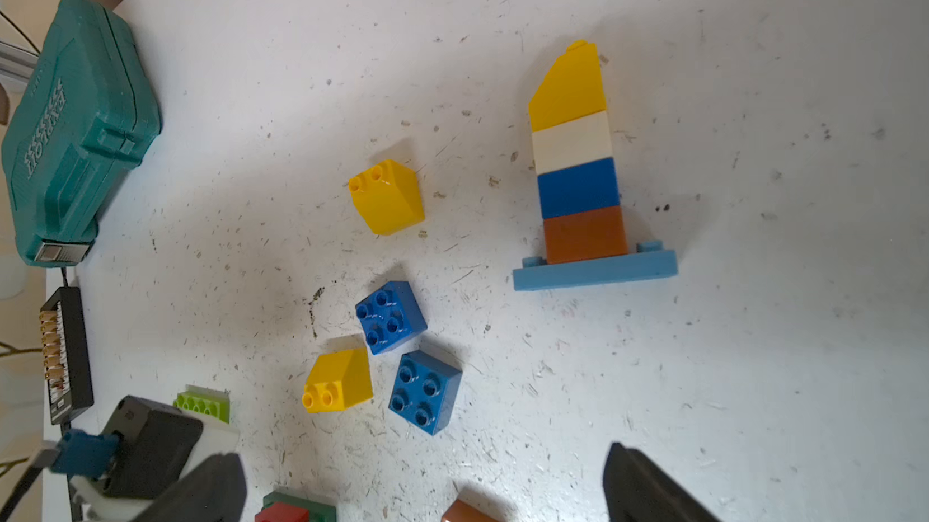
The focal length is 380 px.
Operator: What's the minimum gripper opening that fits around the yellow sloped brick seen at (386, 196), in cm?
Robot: 4.0 centimetres
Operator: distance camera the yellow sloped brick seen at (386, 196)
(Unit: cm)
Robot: 22.1 centimetres
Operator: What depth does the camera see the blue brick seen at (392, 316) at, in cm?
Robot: 21.9 centimetres
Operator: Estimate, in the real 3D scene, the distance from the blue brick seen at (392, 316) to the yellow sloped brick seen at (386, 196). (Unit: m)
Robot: 0.066 metres
